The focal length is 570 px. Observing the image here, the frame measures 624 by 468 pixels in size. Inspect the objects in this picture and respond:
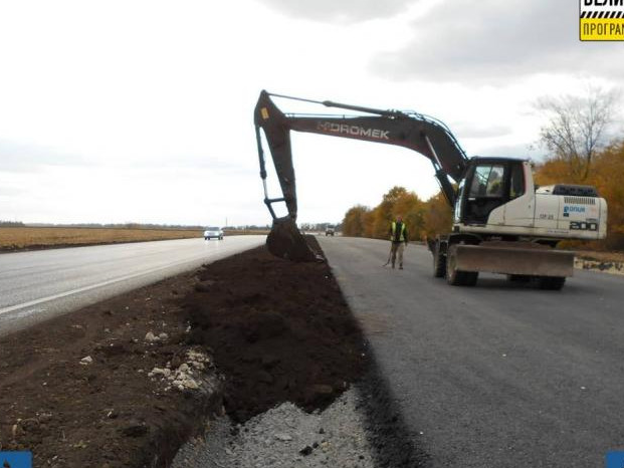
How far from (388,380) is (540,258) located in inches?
354

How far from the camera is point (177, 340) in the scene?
6437 millimetres

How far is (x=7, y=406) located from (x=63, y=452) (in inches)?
35.5

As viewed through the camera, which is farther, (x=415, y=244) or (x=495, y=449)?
(x=415, y=244)

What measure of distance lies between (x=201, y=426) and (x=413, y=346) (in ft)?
9.50

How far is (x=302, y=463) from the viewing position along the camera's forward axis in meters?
3.97

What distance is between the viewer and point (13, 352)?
5.57 m

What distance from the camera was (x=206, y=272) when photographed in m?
15.1

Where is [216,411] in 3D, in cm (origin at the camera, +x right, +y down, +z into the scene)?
(-80, 149, 484)

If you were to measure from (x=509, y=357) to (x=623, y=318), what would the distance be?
3.92 meters

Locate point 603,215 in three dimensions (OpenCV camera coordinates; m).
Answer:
(6.78, -0.43, 13.04)

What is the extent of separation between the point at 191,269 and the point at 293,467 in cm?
1329

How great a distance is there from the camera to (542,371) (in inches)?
212

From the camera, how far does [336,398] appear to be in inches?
201

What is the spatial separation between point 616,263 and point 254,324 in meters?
23.4

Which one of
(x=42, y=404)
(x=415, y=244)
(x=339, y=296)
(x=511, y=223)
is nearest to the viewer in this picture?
(x=42, y=404)

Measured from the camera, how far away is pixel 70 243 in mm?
36420

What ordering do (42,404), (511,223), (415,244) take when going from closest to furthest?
1. (42,404)
2. (511,223)
3. (415,244)

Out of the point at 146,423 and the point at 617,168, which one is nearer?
the point at 146,423

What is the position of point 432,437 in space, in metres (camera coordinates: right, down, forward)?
(0.81, 1.36, 3.78)

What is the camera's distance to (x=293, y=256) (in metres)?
15.9

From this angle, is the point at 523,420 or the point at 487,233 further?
the point at 487,233

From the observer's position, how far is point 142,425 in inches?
146
